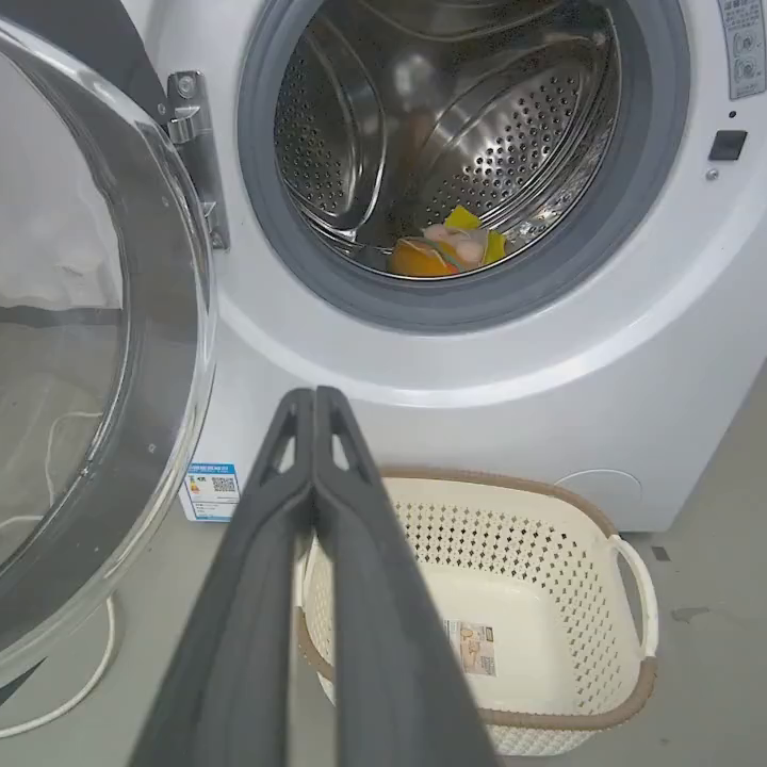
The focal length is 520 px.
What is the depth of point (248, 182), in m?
0.432
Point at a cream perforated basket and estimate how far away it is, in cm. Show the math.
Location: (601, 597)
Opposite edges: (494, 476), (600, 730)
Apparent size = √((600 - 494)² + (730 - 476)²) = 275 px
Actual size ≈ 24.6 cm
Distance from the camera = focal length · actual size / apparent size = 520 · 24.6 / 275 = 46.5 cm
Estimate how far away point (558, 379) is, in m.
0.509
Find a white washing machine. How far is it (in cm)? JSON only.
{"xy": [547, 352], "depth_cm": 50.6}
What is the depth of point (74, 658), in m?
0.588
